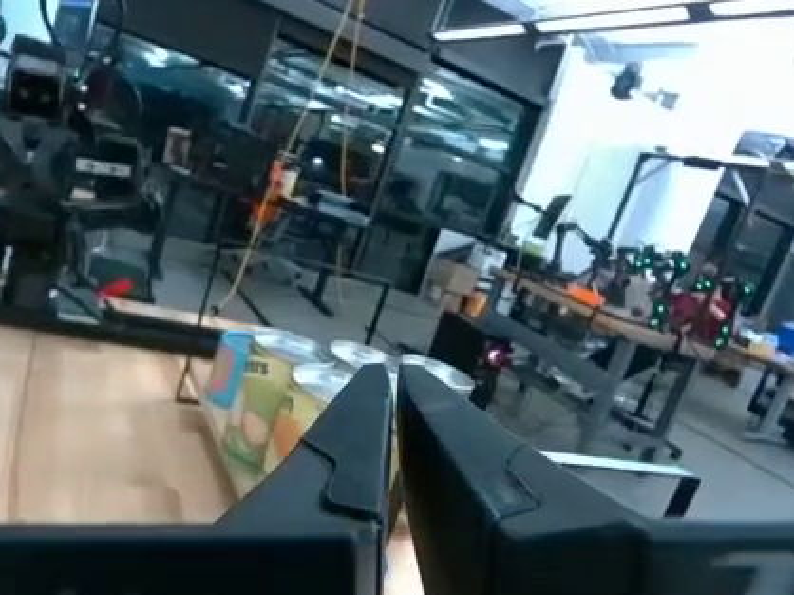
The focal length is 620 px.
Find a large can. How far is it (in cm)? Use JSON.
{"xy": [280, 350], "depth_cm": 46.0}
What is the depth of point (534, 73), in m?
5.186
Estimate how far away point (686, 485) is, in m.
0.364
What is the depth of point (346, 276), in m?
5.166
